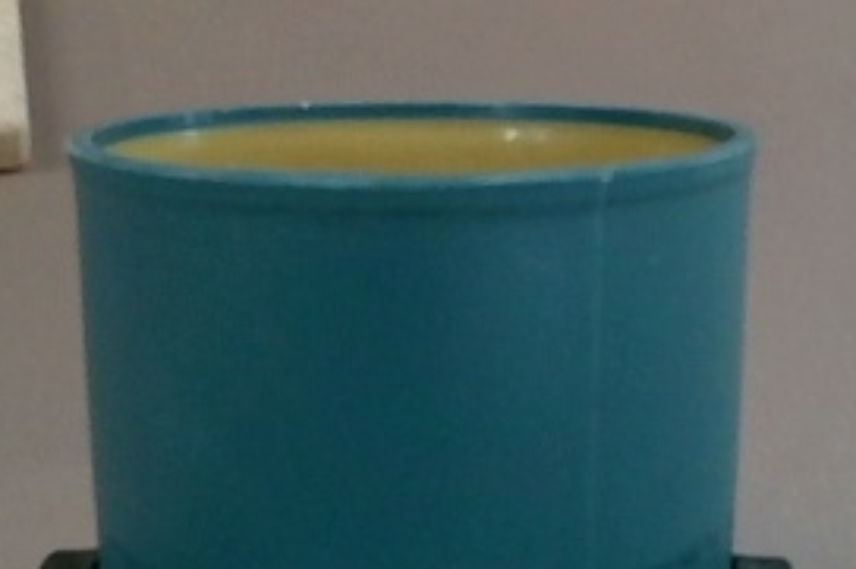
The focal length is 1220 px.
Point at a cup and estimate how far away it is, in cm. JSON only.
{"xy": [420, 454], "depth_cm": 11.4}
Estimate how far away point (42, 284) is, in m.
0.303
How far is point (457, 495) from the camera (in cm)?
11.6
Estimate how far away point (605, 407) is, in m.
0.120
